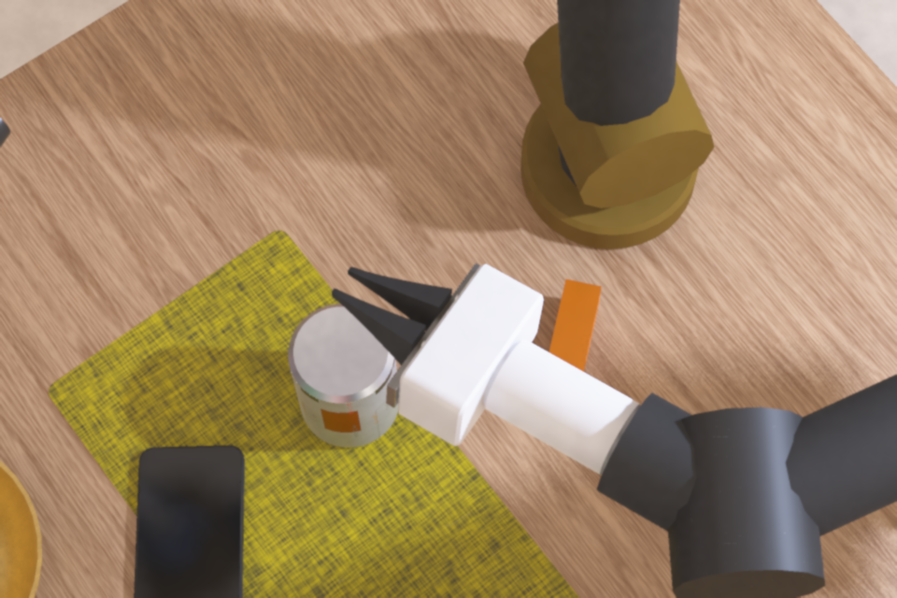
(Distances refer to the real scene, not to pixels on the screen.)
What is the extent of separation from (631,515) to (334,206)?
1.094 ft

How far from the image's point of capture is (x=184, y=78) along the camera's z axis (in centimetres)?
153.4

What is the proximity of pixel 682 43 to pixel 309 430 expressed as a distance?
1.433 feet

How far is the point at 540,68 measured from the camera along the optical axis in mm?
1382

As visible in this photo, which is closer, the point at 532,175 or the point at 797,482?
the point at 797,482

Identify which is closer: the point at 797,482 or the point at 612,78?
the point at 797,482

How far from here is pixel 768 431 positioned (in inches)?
38.54

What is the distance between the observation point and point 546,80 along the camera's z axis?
4.519 feet

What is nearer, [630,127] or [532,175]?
[630,127]

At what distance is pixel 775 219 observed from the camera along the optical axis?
1.482 metres

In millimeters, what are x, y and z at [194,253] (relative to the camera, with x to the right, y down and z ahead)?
(-196, -35, 1477)

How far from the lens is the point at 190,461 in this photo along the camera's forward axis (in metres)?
1.406

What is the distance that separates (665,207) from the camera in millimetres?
1448

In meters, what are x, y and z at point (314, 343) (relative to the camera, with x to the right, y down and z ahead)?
(-0.093, 0.031, 1.331)

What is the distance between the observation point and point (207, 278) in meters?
1.469

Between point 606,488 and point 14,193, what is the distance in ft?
2.220

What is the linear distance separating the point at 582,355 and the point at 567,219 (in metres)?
0.112
